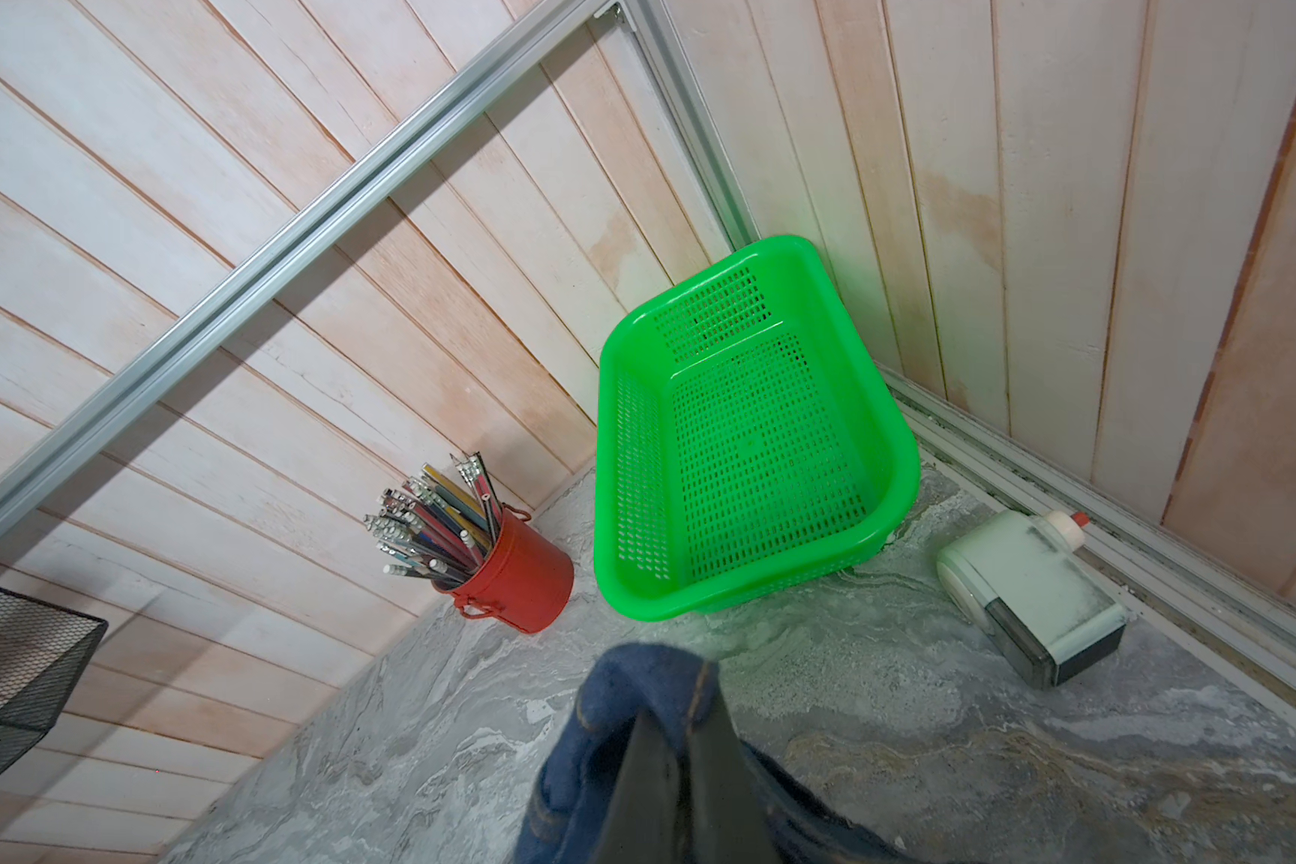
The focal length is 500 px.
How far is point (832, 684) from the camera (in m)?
0.377
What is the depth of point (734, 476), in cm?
52.9
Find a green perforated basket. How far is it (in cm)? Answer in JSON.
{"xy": [755, 439], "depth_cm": 54.3}
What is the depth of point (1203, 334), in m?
0.264
